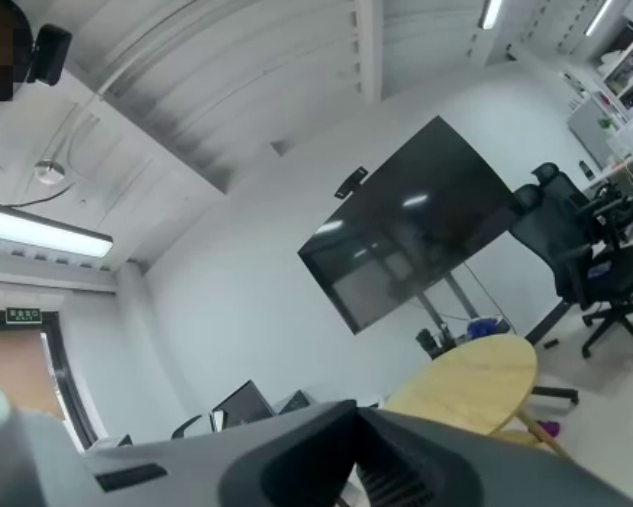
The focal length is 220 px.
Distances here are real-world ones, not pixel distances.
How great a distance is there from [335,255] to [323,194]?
659mm

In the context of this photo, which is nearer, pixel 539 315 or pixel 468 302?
pixel 468 302

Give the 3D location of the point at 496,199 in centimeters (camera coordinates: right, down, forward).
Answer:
(79.1, -28.3, 79.6)

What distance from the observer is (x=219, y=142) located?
1.706 m

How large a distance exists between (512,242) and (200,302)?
261.9 centimetres

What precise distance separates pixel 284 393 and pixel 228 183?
6.134 ft

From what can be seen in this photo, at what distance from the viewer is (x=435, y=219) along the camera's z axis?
0.964 metres

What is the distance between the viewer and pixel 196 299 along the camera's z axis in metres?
1.831

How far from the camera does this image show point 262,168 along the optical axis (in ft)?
6.395

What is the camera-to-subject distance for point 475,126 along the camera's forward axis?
5.165 ft

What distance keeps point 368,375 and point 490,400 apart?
115.1 cm

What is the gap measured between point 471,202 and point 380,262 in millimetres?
547

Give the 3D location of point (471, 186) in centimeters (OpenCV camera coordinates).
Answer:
(69.6, -34.2, 85.9)

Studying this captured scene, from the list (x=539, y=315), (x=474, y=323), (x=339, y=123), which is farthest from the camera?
(x=339, y=123)

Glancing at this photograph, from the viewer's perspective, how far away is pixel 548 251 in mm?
820

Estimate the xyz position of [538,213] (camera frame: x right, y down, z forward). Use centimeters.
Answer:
(130.9, -31.3, 93.7)

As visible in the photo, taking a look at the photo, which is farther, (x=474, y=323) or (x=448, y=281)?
(x=448, y=281)

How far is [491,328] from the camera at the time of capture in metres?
0.767

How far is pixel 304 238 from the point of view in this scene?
1.688 m

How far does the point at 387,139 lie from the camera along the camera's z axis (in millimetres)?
1732

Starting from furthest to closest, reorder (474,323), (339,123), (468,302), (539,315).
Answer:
(339,123)
(539,315)
(468,302)
(474,323)

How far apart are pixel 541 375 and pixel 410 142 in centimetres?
157.7

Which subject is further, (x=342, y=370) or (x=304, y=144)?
(x=304, y=144)
